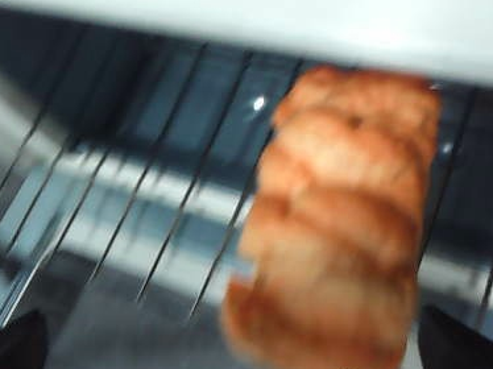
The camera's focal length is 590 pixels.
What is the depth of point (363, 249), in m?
0.16
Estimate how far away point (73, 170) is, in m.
0.31
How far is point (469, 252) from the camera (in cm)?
23.4
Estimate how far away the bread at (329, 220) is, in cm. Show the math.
Physical span ~ 4.8 cm
Edge pixels: (254, 202), (416, 242)
Apparent span = sqrt((416 - 254)**2 + (242 - 202)**2) = 167 px
Depth = focal length * physical span / apparent span = 590 * 4.8 / 167 = 17.0 cm
